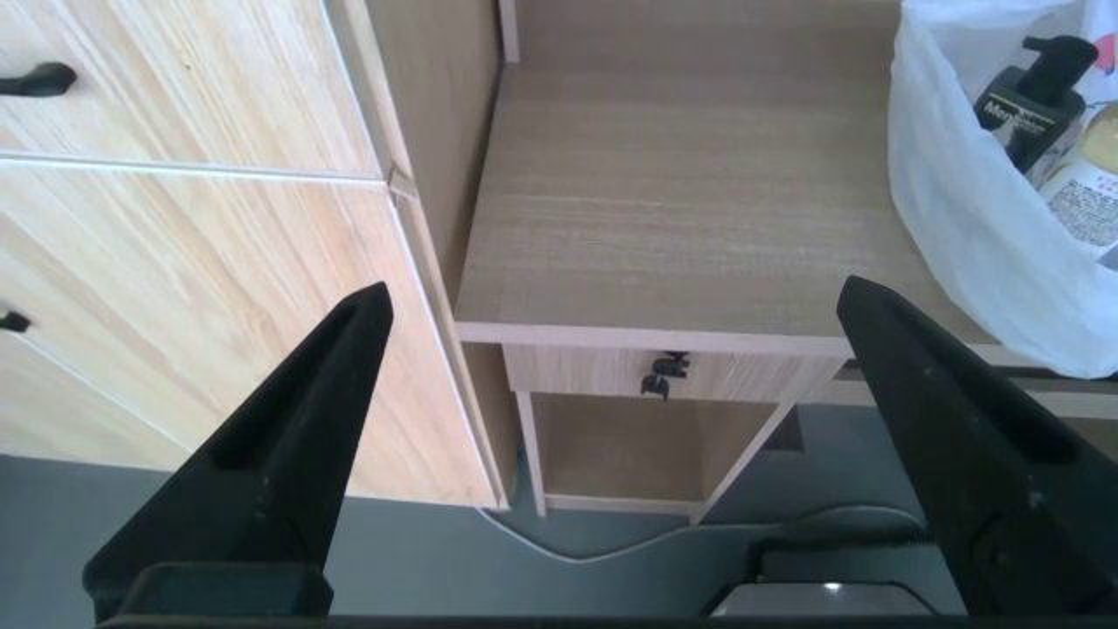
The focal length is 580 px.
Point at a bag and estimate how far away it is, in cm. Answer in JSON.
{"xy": [1022, 280], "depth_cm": 37.0}
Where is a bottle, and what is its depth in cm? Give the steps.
Pixel: (1031, 105)
Opposite edges: (1010, 66), (1071, 121)
Apparent size = sqrt((1071 - 1010)**2 + (121 - 66)**2) = 82 px
Physical size ~ 6.0 cm
Depth = focal length * physical size / apparent size = 580 * 6.0 / 82 = 42.4 cm
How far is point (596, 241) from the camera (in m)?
0.475
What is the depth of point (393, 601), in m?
0.989
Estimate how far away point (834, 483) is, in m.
1.093
